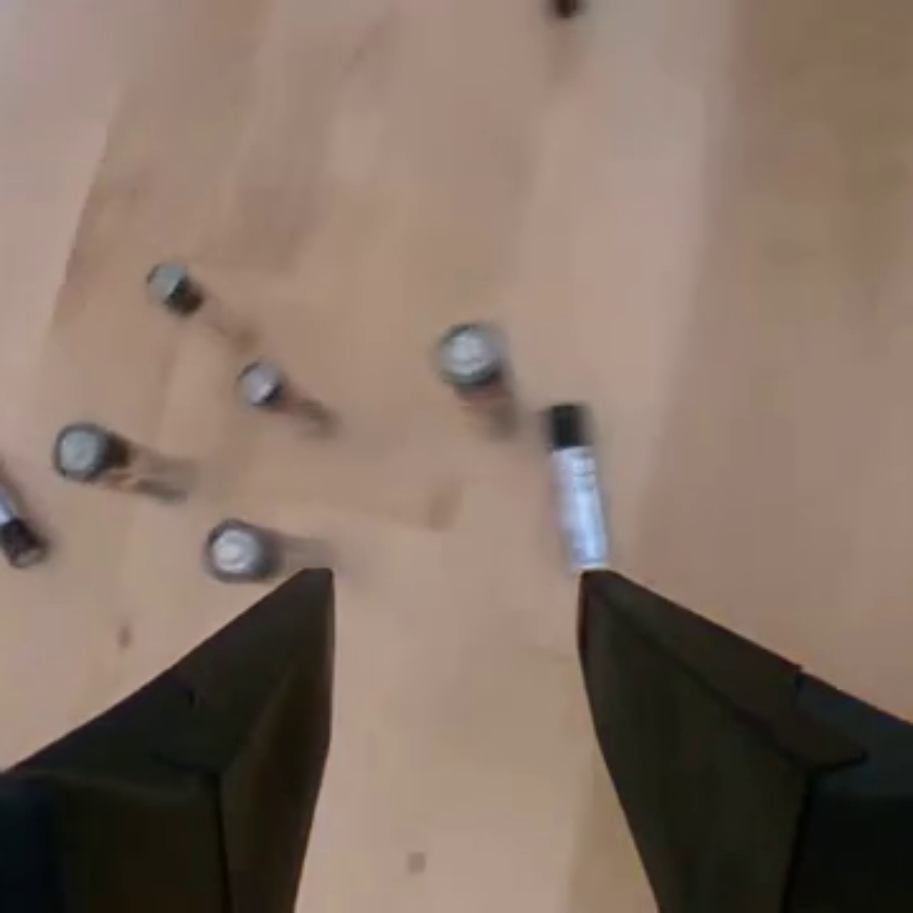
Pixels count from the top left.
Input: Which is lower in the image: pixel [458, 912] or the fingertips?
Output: pixel [458, 912]
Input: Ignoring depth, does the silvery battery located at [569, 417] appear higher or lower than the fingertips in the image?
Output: higher
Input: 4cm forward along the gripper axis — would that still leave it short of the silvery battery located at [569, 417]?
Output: yep
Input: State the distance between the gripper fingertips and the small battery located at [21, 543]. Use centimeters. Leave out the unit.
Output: 17.5
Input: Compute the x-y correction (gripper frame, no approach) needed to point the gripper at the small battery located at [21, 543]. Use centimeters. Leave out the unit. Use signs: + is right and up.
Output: (-12.0, -4.7)
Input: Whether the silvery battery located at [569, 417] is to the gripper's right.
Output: yep
